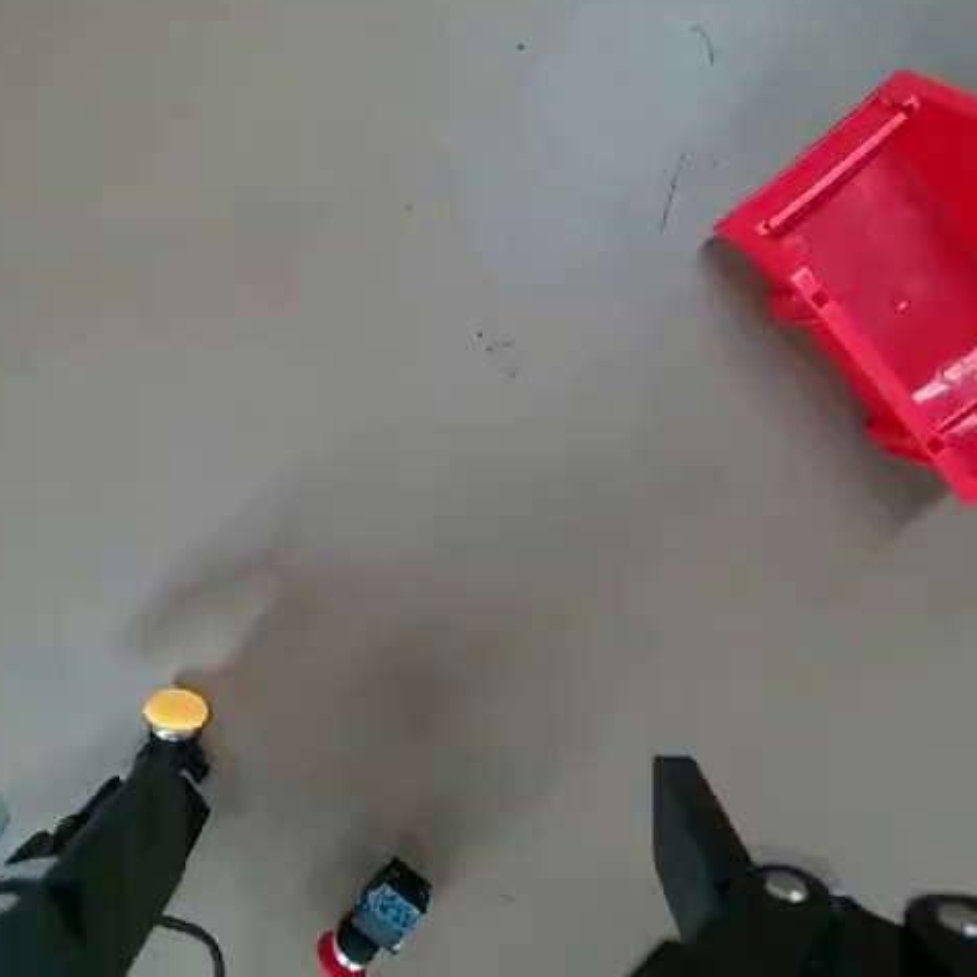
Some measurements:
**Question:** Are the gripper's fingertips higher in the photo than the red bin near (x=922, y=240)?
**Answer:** No

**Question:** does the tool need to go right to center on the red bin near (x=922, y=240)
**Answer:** Yes

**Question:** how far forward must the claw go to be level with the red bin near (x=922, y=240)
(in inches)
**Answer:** 11.0in

